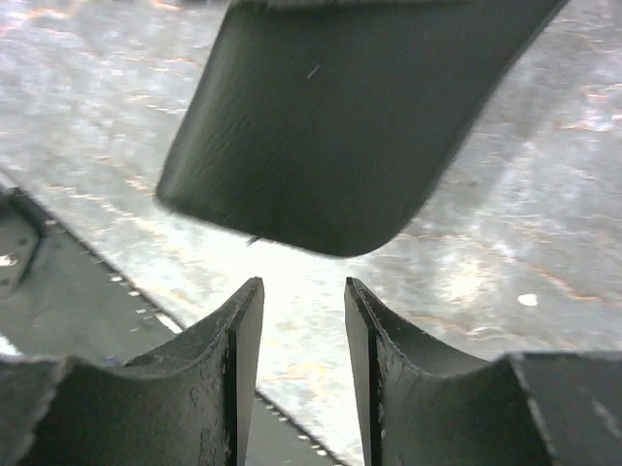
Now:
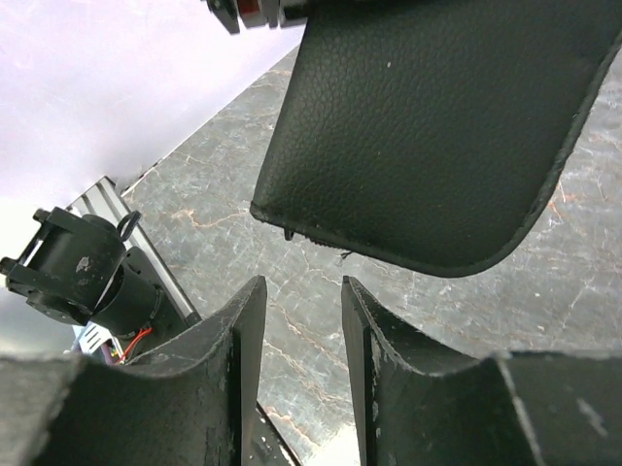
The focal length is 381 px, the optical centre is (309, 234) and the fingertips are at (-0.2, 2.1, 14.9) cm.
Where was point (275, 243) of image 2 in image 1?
[80, 66]
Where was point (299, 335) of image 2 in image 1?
[143, 191]
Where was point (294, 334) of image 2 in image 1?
[138, 191]
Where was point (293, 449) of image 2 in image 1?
[172, 316]
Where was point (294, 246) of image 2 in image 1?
[106, 67]
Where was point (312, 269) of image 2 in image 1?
[134, 97]
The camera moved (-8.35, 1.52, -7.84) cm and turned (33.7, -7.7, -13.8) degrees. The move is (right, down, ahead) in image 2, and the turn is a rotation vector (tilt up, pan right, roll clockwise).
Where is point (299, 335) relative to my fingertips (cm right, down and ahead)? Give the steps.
Match in image 1: (143, 191)
Lens distortion: small
Corrected for the turn = (143, 191) rotated by (-33.7, 7.7, 13.8) degrees = (178, 388)
Shift in x = 178 - 299 = -121 px
Pixels from centre = 178 - 309 = -131 px
Depth = (focal length · move right - pixels from centre · move ahead) / shift = (381 · (-8.35) - (-131) · (-7.84)) / (-121) = (-3181.35 - 1027.04) / (-121) = -4208.39 / (-121) = 34.8 cm
Right of the camera = (x - centre x) · depth / focal length = (299 - 309) · 34.8 / 381 = -0.9 cm
Down from the camera = (y - centre y) · depth / focal length = (335 - 234) · 34.8 / 381 = 9.2 cm
Offset = (right, down, depth) - fingertips = (-0.9, 9.2, 34.8) - (-0.2, 2.1, 14.9) = (-0.7, 7.1, 19.9) cm
Between the fingers? no
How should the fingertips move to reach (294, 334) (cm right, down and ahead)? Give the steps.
Match in image 1: (138, 191)
Lens distortion: small
Corrected for the turn = (138, 191) rotated by (-33.7, 7.7, 13.8) degrees = (173, 387)
Shift in x = 173 - 294 = -121 px
Pixels from centre = 173 - 309 = -136 px
Depth = (focal length · move right - pixels from centre · move ahead) / shift = (381 · (-8.35) - (-136) · (-7.84)) / (-121) = (-3181.35 - 1066.24) / (-121) = -4247.59 / (-121) = 35.1 cm
Right of the camera = (x - centre x) · depth / focal length = (294 - 309) · 35.1 / 381 = -1.4 cm
Down from the camera = (y - centre y) · depth / focal length = (334 - 234) · 35.1 / 381 = 9.2 cm
Offset = (right, down, depth) - fingertips = (-1.4, 9.2, 35.1) - (-0.2, 2.1, 14.9) = (-1.2, 7.1, 20.2) cm
Between the fingers? no
